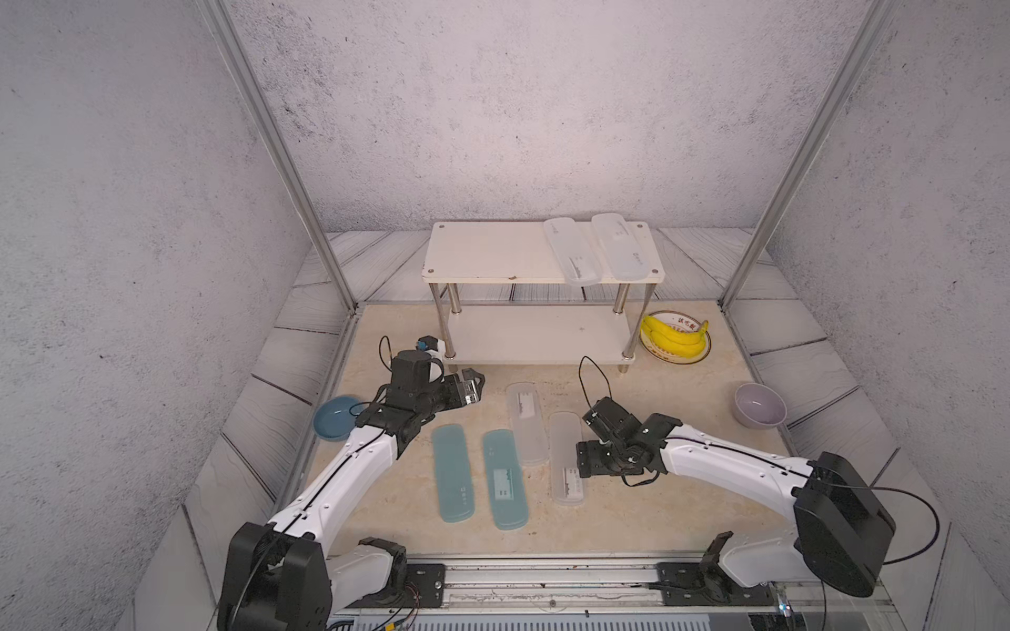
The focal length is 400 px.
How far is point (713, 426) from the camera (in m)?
0.961
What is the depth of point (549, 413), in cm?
98.0
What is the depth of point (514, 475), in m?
0.878
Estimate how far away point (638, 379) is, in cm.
106.5
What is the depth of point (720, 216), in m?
1.054
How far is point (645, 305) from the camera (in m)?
0.867
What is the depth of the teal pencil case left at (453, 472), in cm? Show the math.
Actual size ≈ 22.3 cm
Edges: (447, 423), (459, 521)
Size in pixels = √((459 - 447)² + (521 - 423)²) = 99 px
Depth = focal length · actual size / size in pixels = 400 · 22.3 / 99 = 90.1 cm
